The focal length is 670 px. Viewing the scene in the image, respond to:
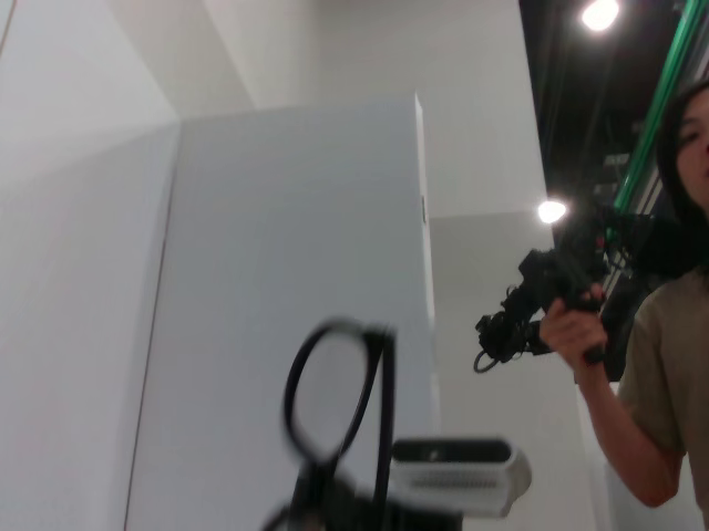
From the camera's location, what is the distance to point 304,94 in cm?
216.2

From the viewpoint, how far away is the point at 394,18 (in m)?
2.553

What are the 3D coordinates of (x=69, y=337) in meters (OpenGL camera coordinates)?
(-0.305, -0.076, -0.746)

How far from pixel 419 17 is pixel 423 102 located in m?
0.402

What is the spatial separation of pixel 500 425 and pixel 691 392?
3.426ft

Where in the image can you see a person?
[665, 332]

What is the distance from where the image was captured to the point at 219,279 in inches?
37.82

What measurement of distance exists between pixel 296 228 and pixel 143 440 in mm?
356

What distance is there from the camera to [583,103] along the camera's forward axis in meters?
4.008

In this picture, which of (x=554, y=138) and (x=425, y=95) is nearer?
(x=425, y=95)

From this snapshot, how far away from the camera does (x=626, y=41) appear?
11.808 ft

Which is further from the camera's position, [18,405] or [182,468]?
[182,468]

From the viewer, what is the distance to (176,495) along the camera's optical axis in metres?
0.825

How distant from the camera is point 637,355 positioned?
3.102 feet

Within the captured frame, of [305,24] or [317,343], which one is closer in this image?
[317,343]

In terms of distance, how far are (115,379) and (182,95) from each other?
53.4 centimetres

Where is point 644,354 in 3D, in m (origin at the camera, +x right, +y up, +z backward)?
(0.409, -0.119, -0.937)

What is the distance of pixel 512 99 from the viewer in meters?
2.344
